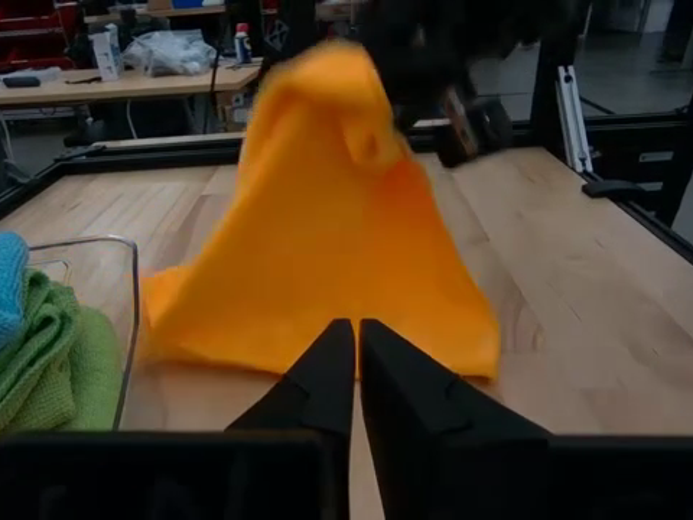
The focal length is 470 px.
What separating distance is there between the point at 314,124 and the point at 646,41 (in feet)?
19.289

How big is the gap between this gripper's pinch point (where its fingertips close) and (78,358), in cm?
17.6

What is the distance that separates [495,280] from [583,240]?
114mm

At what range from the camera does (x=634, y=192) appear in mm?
514

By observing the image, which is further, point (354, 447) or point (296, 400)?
point (354, 447)

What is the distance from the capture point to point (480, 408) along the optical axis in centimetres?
6.6

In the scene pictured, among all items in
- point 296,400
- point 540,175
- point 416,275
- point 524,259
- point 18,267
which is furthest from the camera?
point 540,175

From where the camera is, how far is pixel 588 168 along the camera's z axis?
588 mm

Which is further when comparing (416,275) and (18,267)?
(416,275)

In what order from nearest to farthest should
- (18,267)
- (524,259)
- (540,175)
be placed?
(18,267), (524,259), (540,175)

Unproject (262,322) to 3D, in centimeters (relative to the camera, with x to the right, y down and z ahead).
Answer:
(-5.5, 4.1, 29.9)

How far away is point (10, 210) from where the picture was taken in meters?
0.566

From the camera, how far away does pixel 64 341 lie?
199 millimetres

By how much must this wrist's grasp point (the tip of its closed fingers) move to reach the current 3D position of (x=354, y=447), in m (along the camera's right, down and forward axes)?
(0.000, 0.083, 0.147)

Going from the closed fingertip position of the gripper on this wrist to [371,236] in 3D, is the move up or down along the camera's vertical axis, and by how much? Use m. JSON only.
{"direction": "up", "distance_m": 0.034}

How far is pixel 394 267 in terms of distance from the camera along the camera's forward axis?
0.291 meters

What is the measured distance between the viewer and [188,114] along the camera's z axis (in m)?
2.159

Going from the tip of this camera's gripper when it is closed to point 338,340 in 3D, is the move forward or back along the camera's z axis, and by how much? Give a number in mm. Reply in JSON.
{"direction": "back", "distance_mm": 19}

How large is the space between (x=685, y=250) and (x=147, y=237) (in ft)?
1.672

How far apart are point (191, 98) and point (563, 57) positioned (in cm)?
191.2

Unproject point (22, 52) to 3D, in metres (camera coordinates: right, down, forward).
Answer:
(-2.487, -1.591, 3.424)

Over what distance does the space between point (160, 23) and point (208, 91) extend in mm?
891

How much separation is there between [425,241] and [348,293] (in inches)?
2.24

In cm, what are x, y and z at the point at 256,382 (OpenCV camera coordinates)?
(-5.9, 7.9, 30.0)

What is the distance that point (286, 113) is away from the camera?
246mm

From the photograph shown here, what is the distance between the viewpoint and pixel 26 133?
3402 mm
